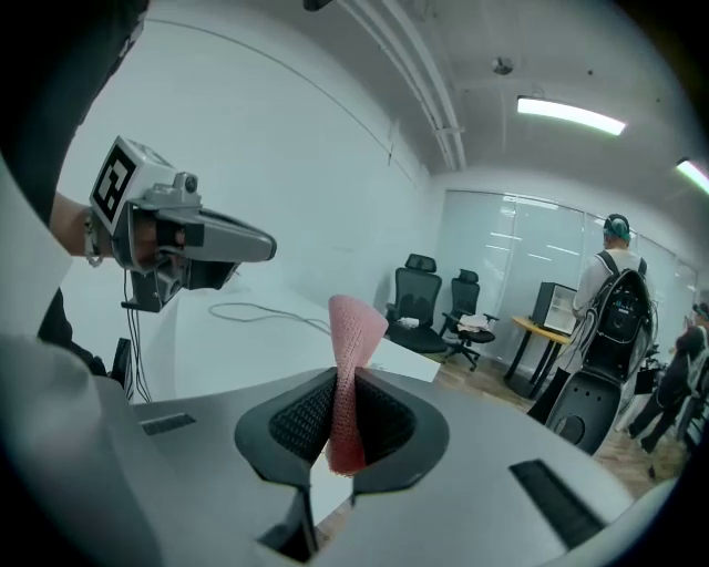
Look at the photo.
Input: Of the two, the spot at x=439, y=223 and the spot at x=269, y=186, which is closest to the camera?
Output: spot at x=269, y=186
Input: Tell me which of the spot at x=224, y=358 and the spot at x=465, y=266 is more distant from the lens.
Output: spot at x=465, y=266
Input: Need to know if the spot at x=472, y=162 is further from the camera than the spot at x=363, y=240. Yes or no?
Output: yes
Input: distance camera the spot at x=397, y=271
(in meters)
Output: 1.75
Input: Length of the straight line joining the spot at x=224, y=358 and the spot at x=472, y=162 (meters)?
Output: 3.43
